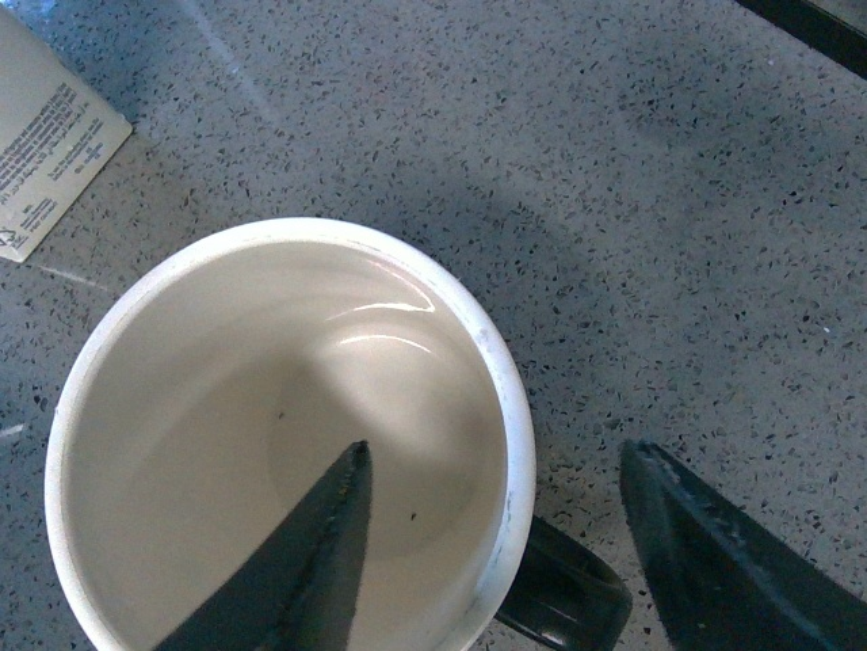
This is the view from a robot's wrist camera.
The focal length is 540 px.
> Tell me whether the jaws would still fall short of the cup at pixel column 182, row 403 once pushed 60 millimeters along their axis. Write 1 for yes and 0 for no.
0
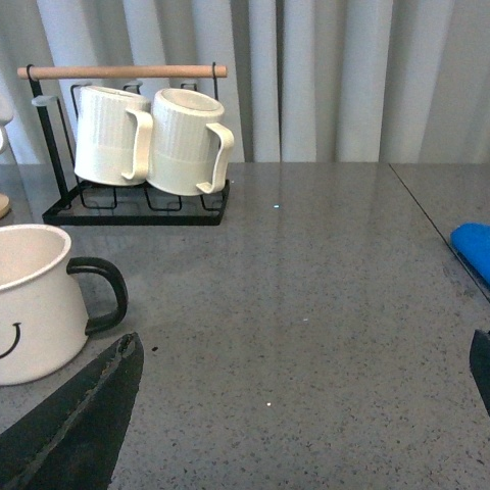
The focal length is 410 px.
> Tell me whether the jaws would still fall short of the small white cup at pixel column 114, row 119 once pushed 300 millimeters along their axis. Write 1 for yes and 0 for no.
1
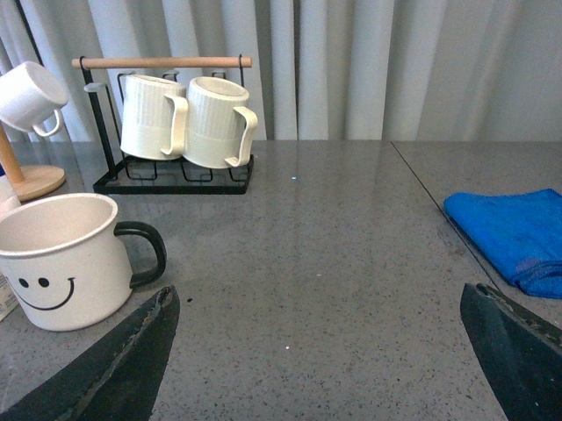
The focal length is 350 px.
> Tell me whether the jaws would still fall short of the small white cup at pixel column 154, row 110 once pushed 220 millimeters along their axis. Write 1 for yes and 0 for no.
1
